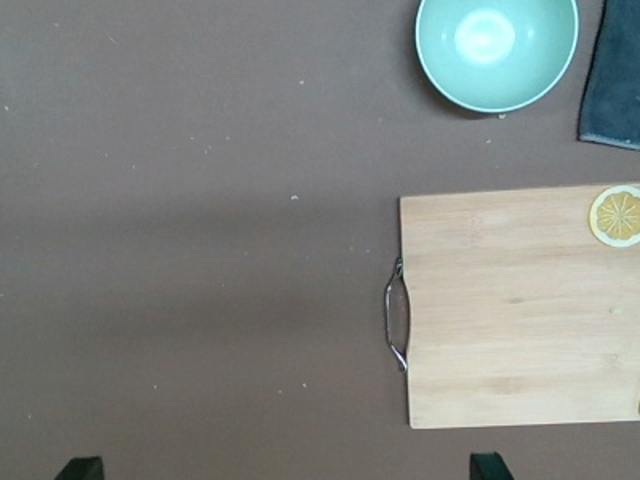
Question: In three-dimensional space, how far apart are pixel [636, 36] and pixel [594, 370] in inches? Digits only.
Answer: 12.5

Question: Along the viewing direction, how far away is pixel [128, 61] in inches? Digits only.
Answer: 22.9

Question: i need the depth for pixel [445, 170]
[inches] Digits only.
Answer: 23.0

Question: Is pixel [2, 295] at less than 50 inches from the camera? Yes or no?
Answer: yes

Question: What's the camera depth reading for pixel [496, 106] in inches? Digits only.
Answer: 21.1

